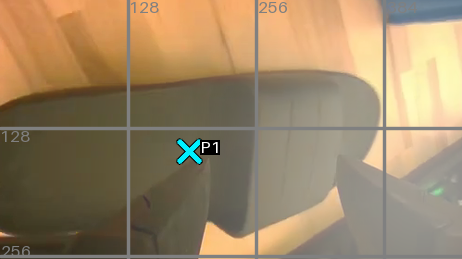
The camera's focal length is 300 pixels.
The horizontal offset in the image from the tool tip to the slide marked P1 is 1.9 inches to the left.
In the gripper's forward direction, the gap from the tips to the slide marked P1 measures 2.7 inches.
